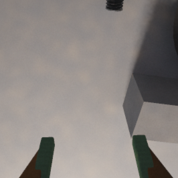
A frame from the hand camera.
Question: Tell me how far into the scene the surface at <17, 38> sits, measured from the camera.
Answer: Approximately 23.4 cm

Question: Which has the larger distance to the camera, the surface at <123, 51> or the surface at <1, 135>?
Answer: The surface at <1, 135>

Question: Estimate depth: the surface at <58, 50>.
Answer: Approximately 24.3 cm

